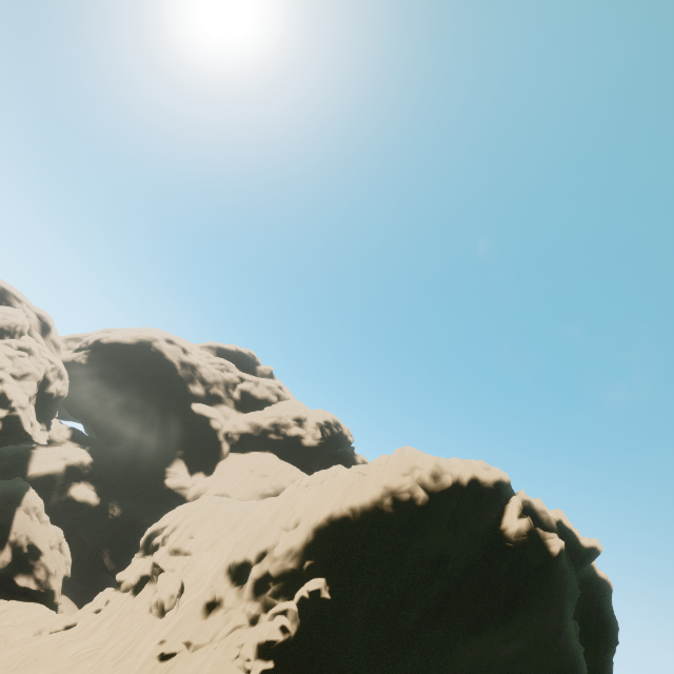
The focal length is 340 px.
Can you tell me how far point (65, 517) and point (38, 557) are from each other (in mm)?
24800

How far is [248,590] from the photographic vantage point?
22312 mm

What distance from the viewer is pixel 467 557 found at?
21297mm

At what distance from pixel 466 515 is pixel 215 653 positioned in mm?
17556

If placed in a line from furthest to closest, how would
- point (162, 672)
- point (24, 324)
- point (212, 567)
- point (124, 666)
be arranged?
point (24, 324), point (212, 567), point (124, 666), point (162, 672)

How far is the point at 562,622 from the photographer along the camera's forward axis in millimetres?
20844

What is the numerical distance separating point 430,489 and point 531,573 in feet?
22.9

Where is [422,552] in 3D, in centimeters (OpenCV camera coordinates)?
(555, 1393, 2180)

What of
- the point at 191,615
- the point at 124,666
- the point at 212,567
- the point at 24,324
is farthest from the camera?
the point at 24,324

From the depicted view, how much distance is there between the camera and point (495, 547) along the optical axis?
20.6 metres

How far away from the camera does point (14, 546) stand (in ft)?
150

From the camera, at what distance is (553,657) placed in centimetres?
2077

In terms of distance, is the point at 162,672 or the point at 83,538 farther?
the point at 83,538

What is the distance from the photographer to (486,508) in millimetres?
23562

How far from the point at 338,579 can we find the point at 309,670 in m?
4.44

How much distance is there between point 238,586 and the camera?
2333 cm

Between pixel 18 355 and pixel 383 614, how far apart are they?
73.3 metres

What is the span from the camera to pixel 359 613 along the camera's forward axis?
62.7 ft

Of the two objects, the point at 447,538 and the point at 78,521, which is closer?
the point at 447,538

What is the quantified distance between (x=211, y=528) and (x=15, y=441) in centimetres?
3824

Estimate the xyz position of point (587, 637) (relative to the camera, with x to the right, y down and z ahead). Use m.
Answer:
(20.75, 24.94, 27.95)

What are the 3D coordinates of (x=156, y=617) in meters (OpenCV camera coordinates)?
(-14.57, 22.64, 27.19)

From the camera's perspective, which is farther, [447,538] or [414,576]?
[447,538]
